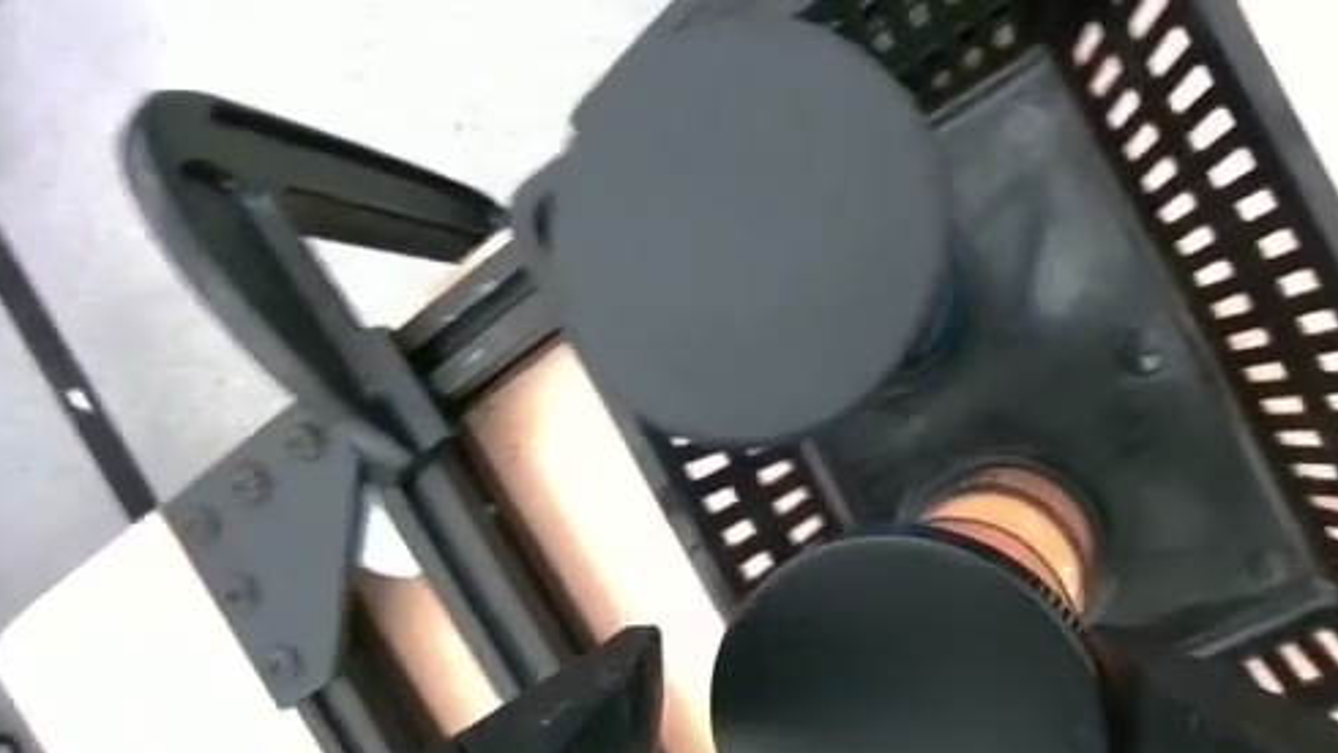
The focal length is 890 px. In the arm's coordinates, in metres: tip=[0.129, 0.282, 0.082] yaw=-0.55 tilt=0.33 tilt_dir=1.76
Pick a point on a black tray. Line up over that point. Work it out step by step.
Black tray: at (1325, 328)
Where the gripper would land: (866, 656)
Offset right in the image ≈ 0.067 m
Offset up in the image ≈ 0.042 m
Image right, in the arm's axes = (cos(yaw), sin(yaw)) = (cos(-0.55), sin(-0.55)) = (0.853, -0.523)
Image up, in the arm's axes = (-sin(yaw), cos(yaw)) = (0.523, 0.853)
Move = offset right · image right + offset up · image up = 0.067 · (0.853, -0.523) + 0.042 · (0.523, 0.853) = (0.079, 0.001) m
Target = tip + move = (0.129, 0.282) + (0.079, 0.001) = (0.208, 0.283) m
Distance to move = √(0.079² + 0.001²) = 0.079 m
Lined up before the move (within 0.02 m)? 0.079 ≥ 0.02, so no
